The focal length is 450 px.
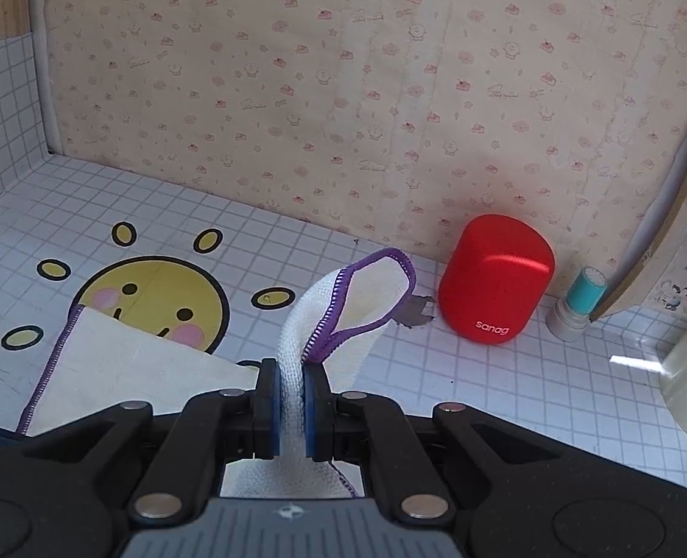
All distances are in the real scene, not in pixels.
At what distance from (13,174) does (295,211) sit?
29.5 centimetres

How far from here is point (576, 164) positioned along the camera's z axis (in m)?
0.306

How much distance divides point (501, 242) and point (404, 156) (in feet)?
0.331

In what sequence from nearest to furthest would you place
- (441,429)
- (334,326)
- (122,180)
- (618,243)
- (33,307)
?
(441,429) → (334,326) → (33,307) → (618,243) → (122,180)

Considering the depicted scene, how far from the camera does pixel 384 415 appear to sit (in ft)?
0.312

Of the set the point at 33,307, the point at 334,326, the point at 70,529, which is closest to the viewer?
the point at 70,529

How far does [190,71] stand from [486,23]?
23.3cm

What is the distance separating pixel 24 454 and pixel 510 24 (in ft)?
1.066

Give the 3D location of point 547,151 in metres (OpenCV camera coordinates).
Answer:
(0.154, -0.092, 0.306)

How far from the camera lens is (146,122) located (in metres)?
0.370

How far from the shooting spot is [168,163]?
39.8cm

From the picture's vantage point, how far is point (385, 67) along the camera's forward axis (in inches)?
11.68

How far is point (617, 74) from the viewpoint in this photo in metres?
0.252

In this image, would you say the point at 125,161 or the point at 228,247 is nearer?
the point at 228,247

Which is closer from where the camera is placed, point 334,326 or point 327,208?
point 334,326

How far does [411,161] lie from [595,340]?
229mm

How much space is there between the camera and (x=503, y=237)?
1.004ft

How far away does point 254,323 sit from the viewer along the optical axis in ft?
1.021

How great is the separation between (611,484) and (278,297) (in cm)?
29.3

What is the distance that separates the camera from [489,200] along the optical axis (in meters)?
0.347

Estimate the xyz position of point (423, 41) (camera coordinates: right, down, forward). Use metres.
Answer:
(0.059, -0.161, 0.277)

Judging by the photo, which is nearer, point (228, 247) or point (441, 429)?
point (441, 429)

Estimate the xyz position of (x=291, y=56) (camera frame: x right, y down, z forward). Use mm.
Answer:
(-35, -163, 304)
